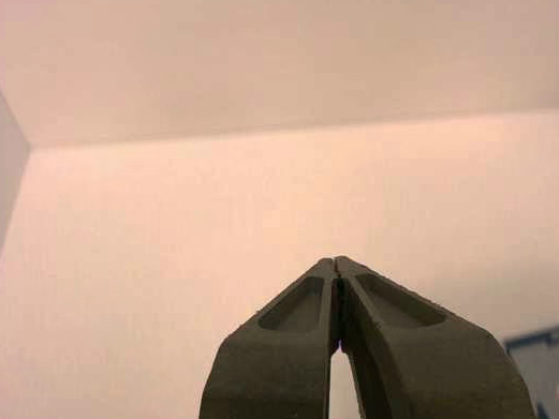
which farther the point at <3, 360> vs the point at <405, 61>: point at <405, 61>
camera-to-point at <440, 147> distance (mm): 564
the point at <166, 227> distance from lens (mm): 507
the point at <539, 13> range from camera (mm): 498
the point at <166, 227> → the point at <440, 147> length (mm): 339
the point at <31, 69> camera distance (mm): 502
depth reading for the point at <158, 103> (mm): 551
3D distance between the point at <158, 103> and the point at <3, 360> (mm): 306
